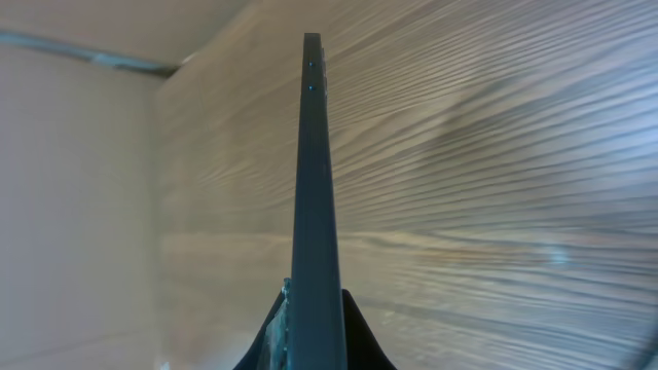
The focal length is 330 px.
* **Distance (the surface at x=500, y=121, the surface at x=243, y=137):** 39.7 cm
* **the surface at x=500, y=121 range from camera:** 26.6 cm
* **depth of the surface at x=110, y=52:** 74.9 cm
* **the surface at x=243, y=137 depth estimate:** 55.0 cm
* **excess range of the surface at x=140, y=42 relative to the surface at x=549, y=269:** 45.8 cm
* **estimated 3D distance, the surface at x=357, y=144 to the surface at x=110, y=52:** 69.3 cm
